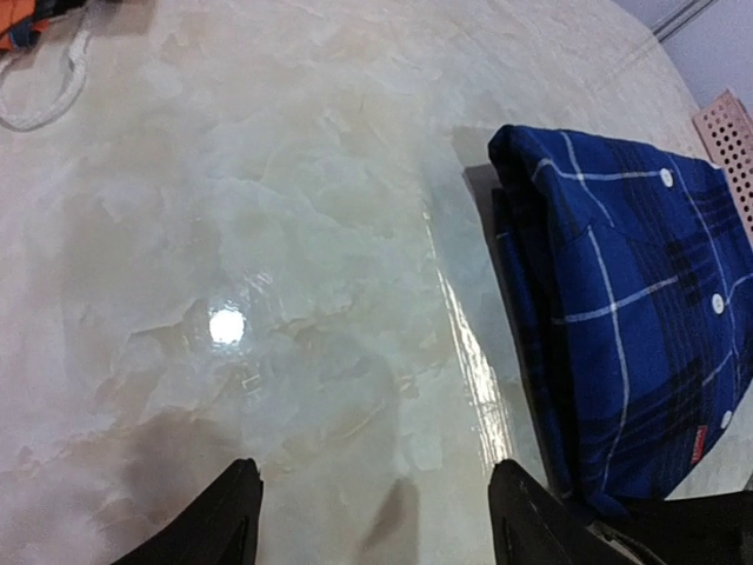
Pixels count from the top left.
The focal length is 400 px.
If this photo were flipped left to right, which half would the white button located at x=718, y=300 appear in, left or right?
=> left
Should someone behind the camera, looking the same way, grab the plaid cloth located at x=626, y=252 with their right or left hand to avoid reaching across their body?
=> right
